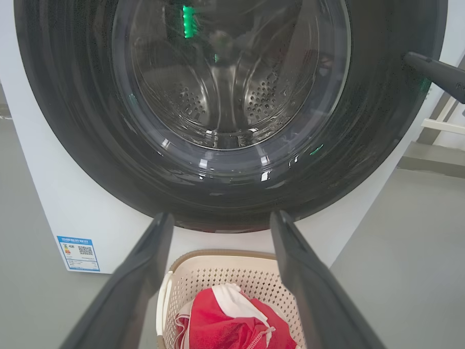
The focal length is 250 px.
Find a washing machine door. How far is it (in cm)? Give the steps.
Location: (63, 128)
Edges: (44, 115), (414, 115)
Apparent size = 414 − 44 = 370 px
Real size ≈ 49.3 cm
Depth = focal length × real size ÷ apparent size = 250 × 49.3 ÷ 370 = 33.3 cm
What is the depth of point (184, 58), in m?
0.354
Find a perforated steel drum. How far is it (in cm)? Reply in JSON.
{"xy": [226, 96], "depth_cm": 38.8}
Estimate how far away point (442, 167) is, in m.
1.447
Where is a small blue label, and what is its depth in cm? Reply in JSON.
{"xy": [78, 253], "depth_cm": 54.0}
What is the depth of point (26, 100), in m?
0.340
